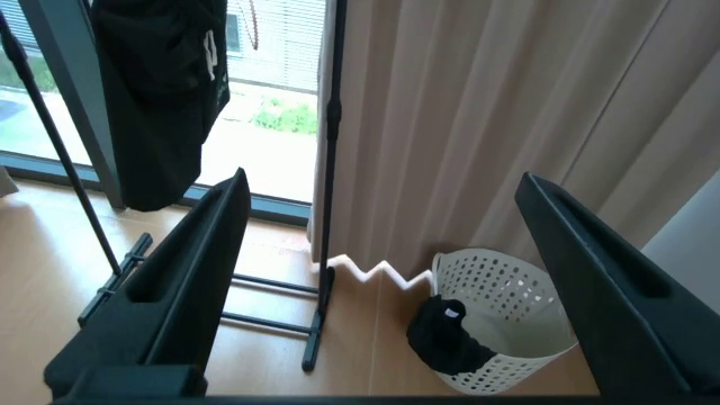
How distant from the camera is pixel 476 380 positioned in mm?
1034

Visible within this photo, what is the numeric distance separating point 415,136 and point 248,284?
0.802 m

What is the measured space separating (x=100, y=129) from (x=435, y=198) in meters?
1.215

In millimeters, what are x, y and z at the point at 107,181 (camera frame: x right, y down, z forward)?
(-979, -78, 1413)

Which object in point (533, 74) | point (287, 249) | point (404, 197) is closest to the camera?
point (533, 74)

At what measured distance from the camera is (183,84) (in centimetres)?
68.8

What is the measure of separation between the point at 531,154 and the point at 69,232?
1.650 metres

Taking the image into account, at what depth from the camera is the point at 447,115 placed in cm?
95.5

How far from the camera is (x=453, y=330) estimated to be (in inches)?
37.09

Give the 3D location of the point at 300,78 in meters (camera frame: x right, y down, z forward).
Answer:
(-0.182, -0.404, 1.187)

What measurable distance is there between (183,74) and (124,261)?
0.917 meters

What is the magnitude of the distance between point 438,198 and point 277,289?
0.664 metres

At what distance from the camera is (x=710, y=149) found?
91.7 centimetres

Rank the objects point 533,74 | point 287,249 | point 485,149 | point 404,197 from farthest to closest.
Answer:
point 287,249, point 404,197, point 485,149, point 533,74

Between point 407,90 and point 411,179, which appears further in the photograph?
point 411,179

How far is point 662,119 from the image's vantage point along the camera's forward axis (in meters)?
0.882

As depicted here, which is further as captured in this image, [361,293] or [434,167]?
[361,293]

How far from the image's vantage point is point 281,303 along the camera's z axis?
1.289 metres

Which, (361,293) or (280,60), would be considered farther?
(361,293)

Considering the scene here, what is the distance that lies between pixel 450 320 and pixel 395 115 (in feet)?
1.837

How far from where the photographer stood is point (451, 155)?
101.6cm

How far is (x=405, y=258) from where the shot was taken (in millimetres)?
1349

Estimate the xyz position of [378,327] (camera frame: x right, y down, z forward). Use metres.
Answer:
(0.077, 0.444, 1.274)
